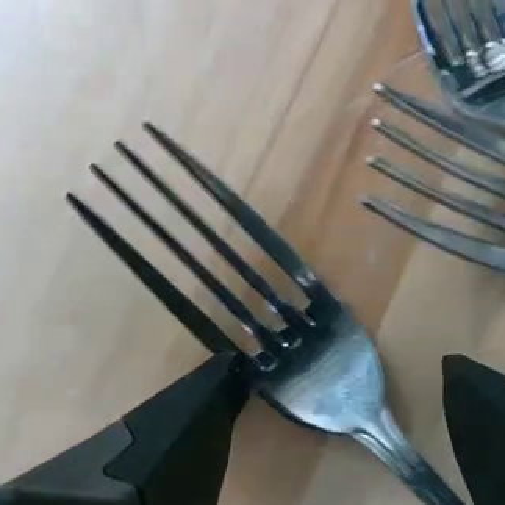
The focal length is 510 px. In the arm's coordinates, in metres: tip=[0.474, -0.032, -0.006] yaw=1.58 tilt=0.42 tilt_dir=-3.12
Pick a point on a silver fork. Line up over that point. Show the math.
Silver fork: at (313, 369)
Where the gripper would land: (341, 374)
Error right in the picture ≈ -0.007 m
Error up in the picture ≈ 0.001 m
Picture right, in the arm's axes = (cos(yaw), sin(yaw)) = (cos(1.58), sin(1.58)) = (-0.009, 1.000)
Picture up, in the arm's axes = (-sin(yaw), cos(yaw)) = (-1.000, -0.009)
Move = error right × picture right + error up × picture up = -0.007 × (-0.009, 1.000) + 0.001 × (-1.000, -0.009) = (-0.001, -0.007) m
Target = tip + move = (0.474, -0.032) + (-0.001, -0.007) = (0.473, -0.039) m
Distance to move = √((-0.001)² + (-0.007)²) = 0.007 m
Lined up to begin with (within 0.02 m)? 0.007 < 0.02, so yes
